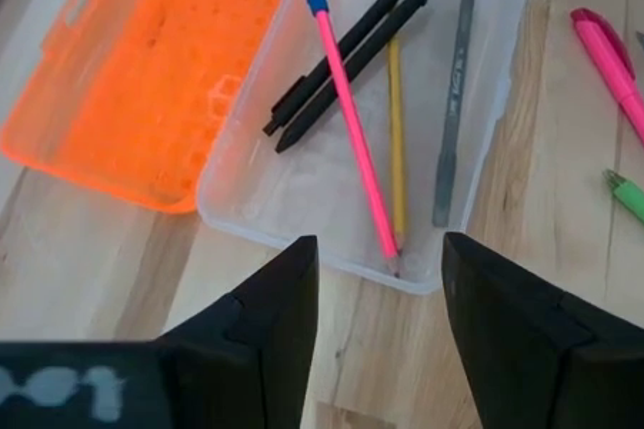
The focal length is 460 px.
Prompt: Please report the distance between the fingertips and the pink pen seen at (601, 42).
Options: 43.2cm | 23.1cm | 80.8cm | 151.0cm
Response: 23.1cm

